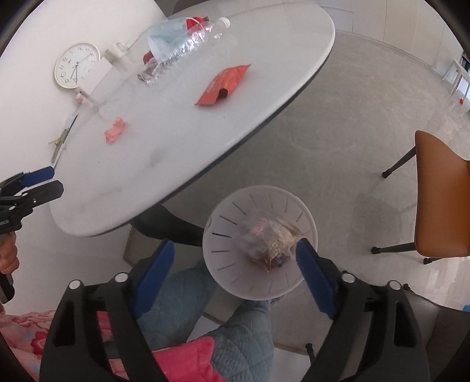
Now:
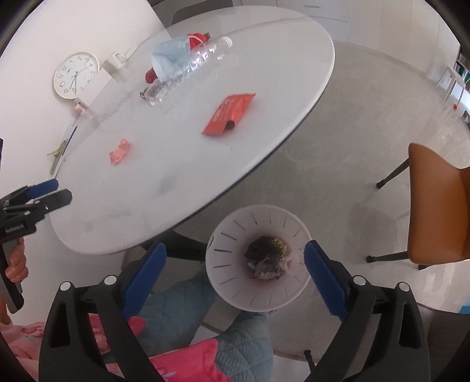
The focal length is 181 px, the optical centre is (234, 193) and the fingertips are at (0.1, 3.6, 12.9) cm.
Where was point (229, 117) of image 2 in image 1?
[222, 86]
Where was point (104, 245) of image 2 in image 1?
[95, 224]
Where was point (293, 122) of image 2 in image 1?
[290, 91]
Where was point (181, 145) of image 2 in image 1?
[174, 118]
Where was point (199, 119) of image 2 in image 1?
[194, 93]
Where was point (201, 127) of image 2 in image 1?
[195, 99]
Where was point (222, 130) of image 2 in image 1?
[215, 99]
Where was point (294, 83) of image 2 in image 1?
[292, 55]
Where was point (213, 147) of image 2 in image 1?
[206, 117]
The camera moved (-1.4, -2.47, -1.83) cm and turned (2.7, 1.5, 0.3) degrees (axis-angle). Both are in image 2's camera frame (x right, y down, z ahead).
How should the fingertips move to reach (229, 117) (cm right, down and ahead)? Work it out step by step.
Same point in image 1: (222, 86)
Lens distortion: too large to triangulate
Depth by eye ≈ 22.0 cm
Right of the camera ≈ -0.6 cm
Down from the camera ≈ -9.8 cm
Offset = (right, down, depth) - fingertips = (-0.6, -9.8, 22.0) - (0.1, 3.6, 12.9) = (-0.7, -13.4, 9.1) cm
Would the fingertips close on that exact spot? no
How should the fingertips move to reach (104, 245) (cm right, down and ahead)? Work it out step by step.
Same point in image 1: (95, 224)
Lens distortion: too large to triangulate
Depth by eye ≈ 24.3 cm
Right of the camera ≈ -22.3 cm
Down from the camera ≈ 8.9 cm
Offset = (right, down, depth) - fingertips = (-22.3, 8.9, 24.3) - (0.1, 3.6, 12.9) = (-22.4, 5.3, 11.4) cm
Would the fingertips close on that exact spot? no
